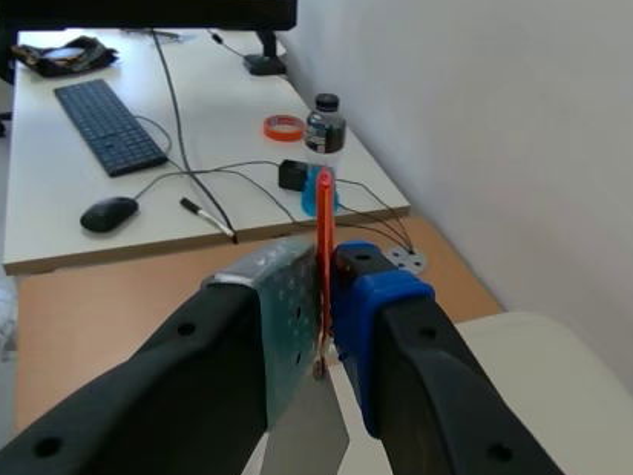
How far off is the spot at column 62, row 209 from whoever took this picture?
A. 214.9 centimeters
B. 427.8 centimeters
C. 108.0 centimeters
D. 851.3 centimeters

C

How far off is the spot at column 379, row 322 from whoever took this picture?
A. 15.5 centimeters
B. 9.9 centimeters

B

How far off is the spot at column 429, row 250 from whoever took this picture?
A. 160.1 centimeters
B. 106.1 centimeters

B

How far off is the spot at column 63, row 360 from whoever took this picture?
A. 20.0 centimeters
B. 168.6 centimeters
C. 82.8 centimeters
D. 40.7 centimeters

C

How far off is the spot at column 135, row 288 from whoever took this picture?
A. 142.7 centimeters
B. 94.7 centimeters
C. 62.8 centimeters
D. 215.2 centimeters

B

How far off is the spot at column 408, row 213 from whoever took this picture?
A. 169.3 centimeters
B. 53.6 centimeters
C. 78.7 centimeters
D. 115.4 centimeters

D

